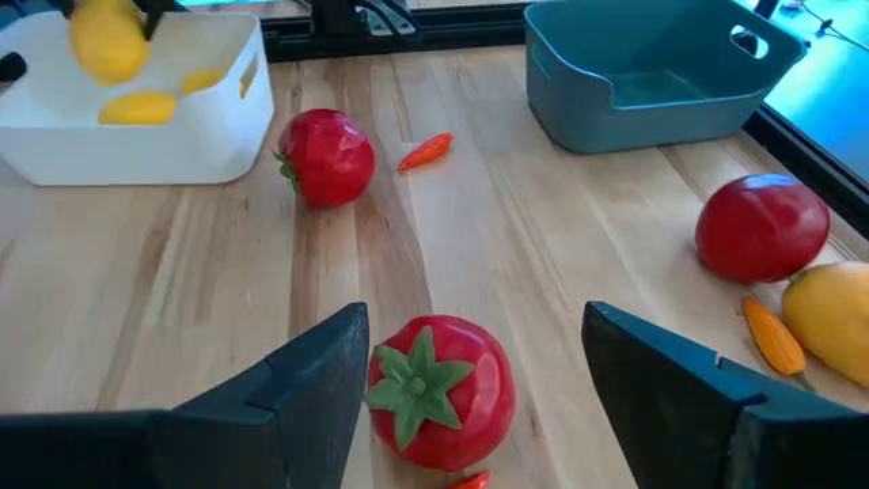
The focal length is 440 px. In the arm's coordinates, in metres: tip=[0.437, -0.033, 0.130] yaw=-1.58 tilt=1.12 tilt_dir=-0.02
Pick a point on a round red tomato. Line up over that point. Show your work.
Round red tomato: at (441, 387)
Going straight down, the gripper lands at: (467, 449)
Offset right in the picture ≈ -0.010 m
Offset up in the picture ≈ 0.019 m
Picture right, in the arm's axes = (cos(yaw), sin(yaw)) = (cos(-1.58), sin(-1.58)) = (-0.009, -1.000)
Picture up, in the arm's axes = (-sin(yaw), cos(yaw)) = (1.000, -0.009)
Move = offset right × picture right + offset up × picture up = -0.010 × (-0.009, -1.000) + 0.019 × (1.000, -0.009) = (0.019, 0.010) m
Target = tip + move = (0.437, -0.033) + (0.019, 0.010) = (0.456, -0.023) m
Distance to move = √(0.019² + 0.010²) = 0.021 m
Lined up to begin with (within 0.02 m)? 0.021 ≥ 0.02, so no
